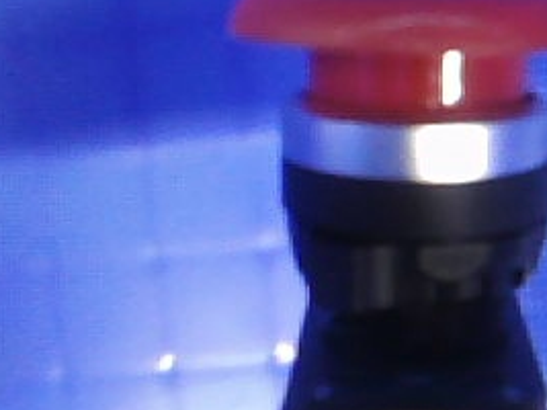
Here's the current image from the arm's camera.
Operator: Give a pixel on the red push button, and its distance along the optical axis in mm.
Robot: <416, 39>, 88 mm
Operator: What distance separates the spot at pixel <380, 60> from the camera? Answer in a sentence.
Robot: From the lens, the spot at pixel <380, 60> is about 92 mm away.
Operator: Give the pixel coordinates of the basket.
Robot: This photo doesn't show any basket.
